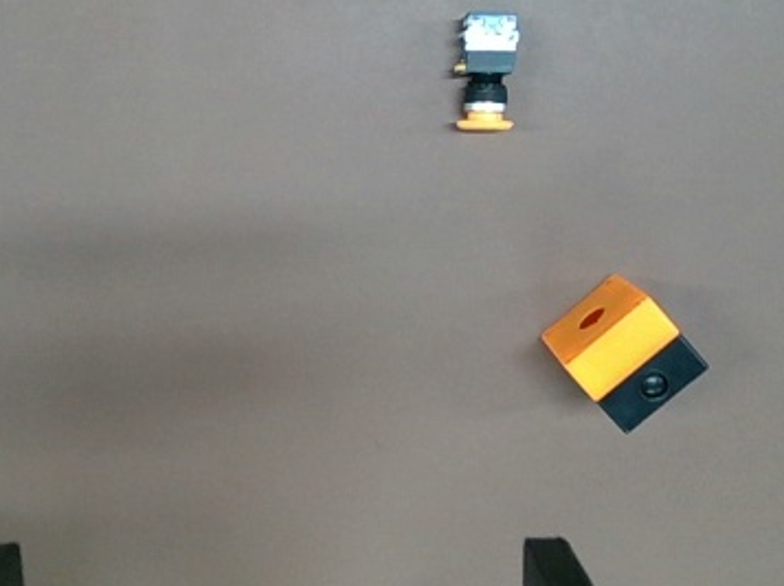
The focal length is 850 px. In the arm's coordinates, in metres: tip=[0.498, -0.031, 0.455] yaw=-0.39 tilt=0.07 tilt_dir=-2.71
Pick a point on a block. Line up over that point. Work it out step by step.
Block: at (620, 347)
Where the gripper would land: (338, 224)
Error right in the picture ≈ 0.183 m
Error up in the picture ≈ -0.073 m
Picture right, in the arm's axes = (cos(yaw), sin(yaw)) = (cos(-0.39), sin(-0.39)) = (0.925, -0.380)
Picture up, in the arm's axes = (-sin(yaw), cos(yaw)) = (0.380, 0.925)
Move = error right × picture right + error up × picture up = 0.183 × (0.925, -0.380) + (-0.073) × (0.380, 0.925) = (0.142, -0.137) m
Target = tip + move = (0.498, -0.031) + (0.142, -0.137) = (0.640, -0.168) m
Distance to move = √(0.142² + (-0.137)²) = 0.197 m
Already lined up (within 0.02 m)? 0.197 ≥ 0.02, so no
